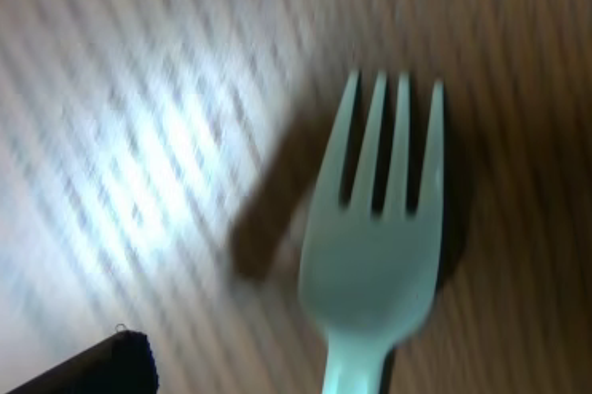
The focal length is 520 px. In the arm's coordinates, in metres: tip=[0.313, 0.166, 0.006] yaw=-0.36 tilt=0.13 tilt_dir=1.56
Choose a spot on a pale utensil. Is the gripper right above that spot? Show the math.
Pale utensil: pixel (369, 265)
Going straight down, the gripper lands at: (367, 335)
Gap right in the image ≈ 0.000 m
Gap up in the image ≈ 0.016 m
Image right, in the arm's axes = (cos(yaw), sin(yaw)) = (cos(-0.36), sin(-0.36)) = (0.936, -0.352)
Image up, in the arm's axes = (-sin(yaw), cos(yaw)) = (0.352, 0.936)
Move = gap right · image right + gap up · image up = 0.000 · (0.936, -0.352) + 0.016 · (0.352, 0.936) = (0.006, 0.015) m
Goal = tip + move = (0.313, 0.166) + (0.006, 0.015) = (0.319, 0.181) m
Length of the move = √(0.006² + 0.015²) = 0.016 m
Lined up (within 0.02 m)? 0.016 < 0.02, so yes
